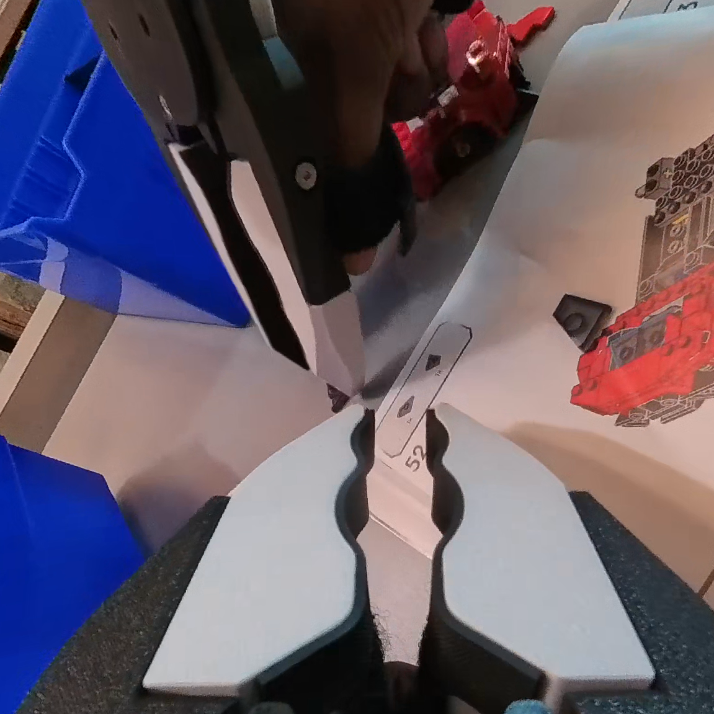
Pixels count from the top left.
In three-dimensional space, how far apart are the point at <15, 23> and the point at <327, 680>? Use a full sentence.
Taking depth into account, the point at <15, 23> and the point at <327, 680> are 168 cm apart.

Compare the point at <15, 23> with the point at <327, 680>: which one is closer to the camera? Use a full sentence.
Of the point at <15, 23> and the point at <327, 680>, the shallower in depth is the point at <327, 680>.

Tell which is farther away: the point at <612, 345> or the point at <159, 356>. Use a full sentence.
Of the pair the point at <612, 345> and the point at <159, 356>, the one farther out is the point at <159, 356>.

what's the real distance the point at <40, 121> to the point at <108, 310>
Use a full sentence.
The actual distance between the point at <40, 121> and the point at <108, 310> is close to 12 cm.

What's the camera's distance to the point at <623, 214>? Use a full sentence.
The distance between the lens and the point at <623, 214> is 16 cm.

